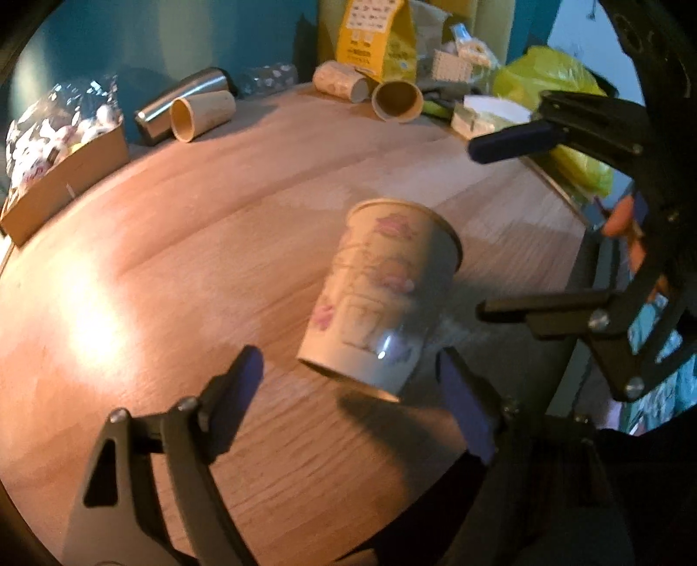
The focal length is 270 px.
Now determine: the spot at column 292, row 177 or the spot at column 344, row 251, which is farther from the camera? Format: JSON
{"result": "spot at column 292, row 177"}
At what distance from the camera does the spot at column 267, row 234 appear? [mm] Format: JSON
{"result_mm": 199}
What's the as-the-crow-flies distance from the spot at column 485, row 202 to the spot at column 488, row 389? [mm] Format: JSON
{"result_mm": 237}
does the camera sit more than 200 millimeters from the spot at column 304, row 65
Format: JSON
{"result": true}
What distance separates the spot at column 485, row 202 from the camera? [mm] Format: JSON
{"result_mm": 254}
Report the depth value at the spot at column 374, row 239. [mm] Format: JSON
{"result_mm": 116}
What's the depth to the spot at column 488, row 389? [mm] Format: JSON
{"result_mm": 80}
